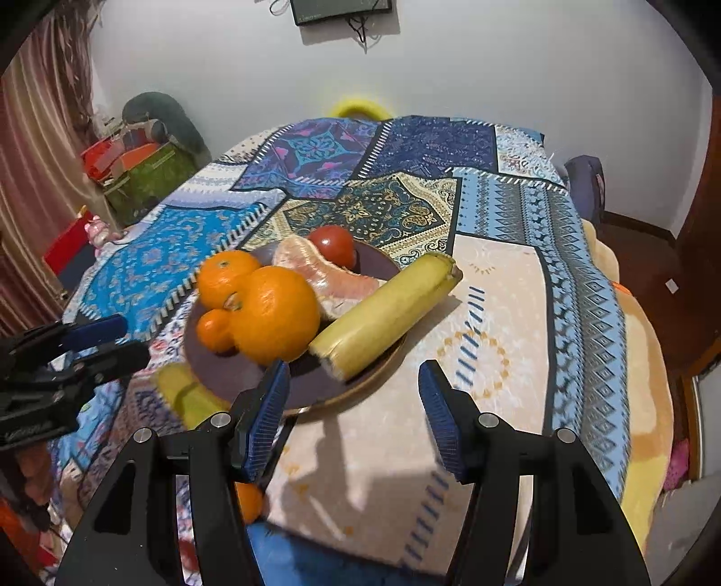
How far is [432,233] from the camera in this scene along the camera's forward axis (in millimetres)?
283

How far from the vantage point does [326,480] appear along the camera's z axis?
0.14m

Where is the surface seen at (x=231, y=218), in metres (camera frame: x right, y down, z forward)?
(-0.174, -0.115, 0.362)

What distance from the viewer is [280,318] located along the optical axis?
160 millimetres

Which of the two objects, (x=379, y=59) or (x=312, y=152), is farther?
(x=379, y=59)

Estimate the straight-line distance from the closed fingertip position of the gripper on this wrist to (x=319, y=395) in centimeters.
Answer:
4.5

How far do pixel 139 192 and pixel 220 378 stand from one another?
141.4 centimetres

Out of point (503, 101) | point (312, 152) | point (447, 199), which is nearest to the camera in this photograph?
point (447, 199)

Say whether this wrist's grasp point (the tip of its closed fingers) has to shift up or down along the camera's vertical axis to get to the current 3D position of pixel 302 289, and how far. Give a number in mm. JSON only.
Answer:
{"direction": "up", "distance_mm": 42}

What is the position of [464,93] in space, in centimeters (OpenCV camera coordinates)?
(46.7, -85.6, 85.8)

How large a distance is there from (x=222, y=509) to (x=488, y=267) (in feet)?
0.83

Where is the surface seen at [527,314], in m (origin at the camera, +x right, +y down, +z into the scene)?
(0.139, 0.012, 0.190)

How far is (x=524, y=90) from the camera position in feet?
2.46

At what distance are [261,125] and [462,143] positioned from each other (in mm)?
1178

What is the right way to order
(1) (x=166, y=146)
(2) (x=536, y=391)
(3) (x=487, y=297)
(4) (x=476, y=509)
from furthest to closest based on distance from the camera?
1. (1) (x=166, y=146)
2. (3) (x=487, y=297)
3. (2) (x=536, y=391)
4. (4) (x=476, y=509)

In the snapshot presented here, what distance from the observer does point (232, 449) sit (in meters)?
0.07

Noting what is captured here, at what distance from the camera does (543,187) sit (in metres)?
0.29

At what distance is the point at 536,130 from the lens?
870 millimetres

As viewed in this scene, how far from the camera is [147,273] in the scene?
0.29m

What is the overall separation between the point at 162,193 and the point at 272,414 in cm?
154.2

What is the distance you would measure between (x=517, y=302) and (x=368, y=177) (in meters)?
0.28

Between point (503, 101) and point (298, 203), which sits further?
point (503, 101)

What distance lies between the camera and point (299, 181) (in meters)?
0.40

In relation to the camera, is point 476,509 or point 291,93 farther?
point 291,93

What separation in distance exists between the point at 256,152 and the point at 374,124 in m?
0.23

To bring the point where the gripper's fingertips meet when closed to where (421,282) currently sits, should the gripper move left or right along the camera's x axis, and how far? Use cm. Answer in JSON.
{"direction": "right", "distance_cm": 4.3}

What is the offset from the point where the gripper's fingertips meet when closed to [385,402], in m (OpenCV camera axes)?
(0.021, 0.031, 0.044)
